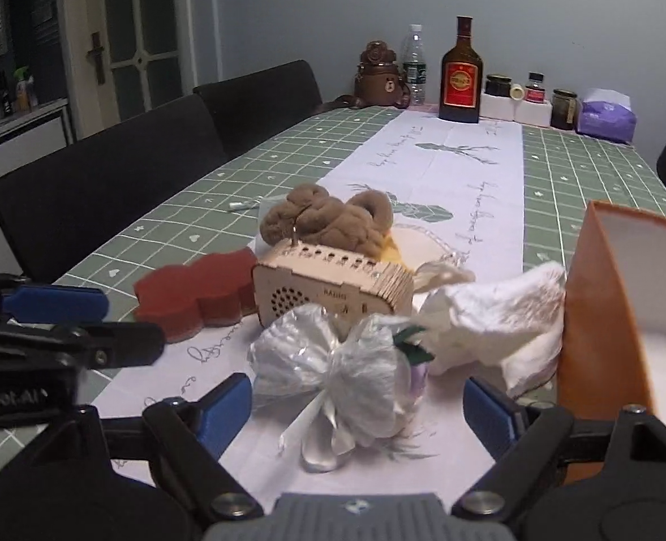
For point (49, 151) versus point (331, 186), closer to the camera is point (331, 186).
Relative to the camera, point (330, 303) sits at a depth of 29.1 centimetres.
The photo places point (510, 72) at a depth of 94.2 centimetres.
The additional distance from the camera to point (39, 63), beyond point (259, 45), is 35.2 centimetres.
The distance from the camera to point (261, 440) is 26.0 centimetres.
